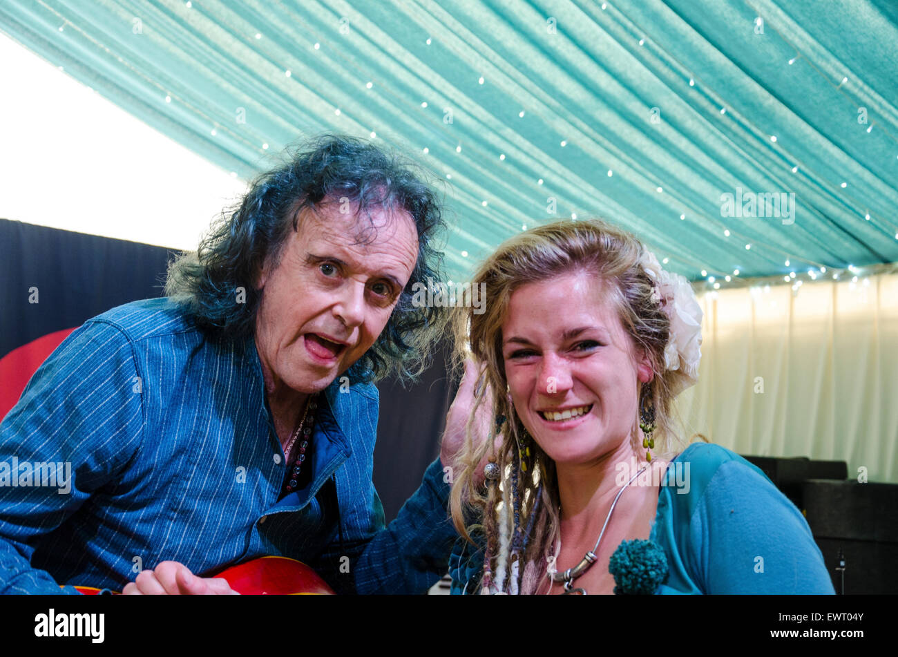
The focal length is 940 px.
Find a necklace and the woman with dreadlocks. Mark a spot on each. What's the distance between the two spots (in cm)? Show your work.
Necklace: at (590, 553), depth ≈ 94.9 cm
Woman with dreadlocks: at (604, 436), depth ≈ 95.5 cm
Gap across the image ≈ 11.8 cm
Depth gap = 95.5 - 94.9 = 0.6 cm
Total distance = √(gap across the image² + depth gap²) = √(11.8² + 0.6²) = 11.8 cm
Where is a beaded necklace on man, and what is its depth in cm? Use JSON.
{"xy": [300, 458], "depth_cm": 107.4}
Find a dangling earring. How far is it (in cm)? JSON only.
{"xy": [646, 419], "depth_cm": 100.5}
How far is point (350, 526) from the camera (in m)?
1.143
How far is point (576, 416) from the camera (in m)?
0.951
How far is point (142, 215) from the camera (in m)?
1.404
